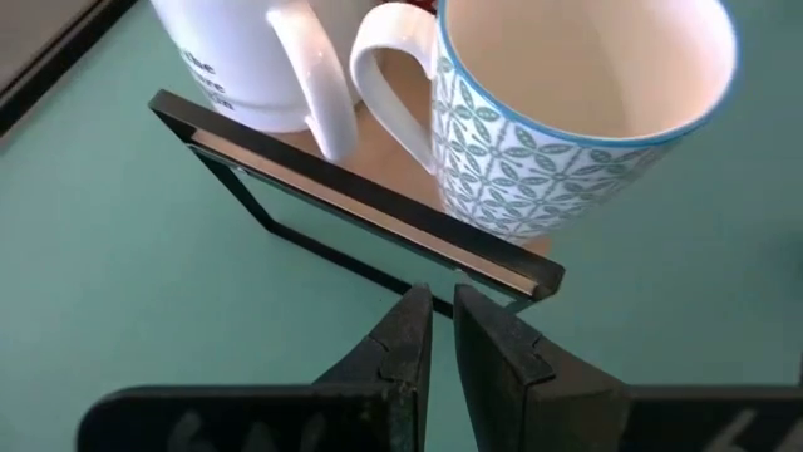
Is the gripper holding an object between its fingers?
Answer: No, the gripper is not holding anything between its fingers.
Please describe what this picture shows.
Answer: The picture shows a white mug with dark lettering and a white mug with a blue-green leaf-like pattern on a small wooden rack with a black frame, above a plain green surface, with a dark two-fingered gripper in the foreground.
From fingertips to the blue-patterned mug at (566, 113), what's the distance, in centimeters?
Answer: 9.6 cm
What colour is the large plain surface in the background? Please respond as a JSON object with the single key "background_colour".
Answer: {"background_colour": "green"}
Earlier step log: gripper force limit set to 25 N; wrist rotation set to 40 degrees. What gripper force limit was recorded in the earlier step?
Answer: The recorded gripper force limit was 25 N.
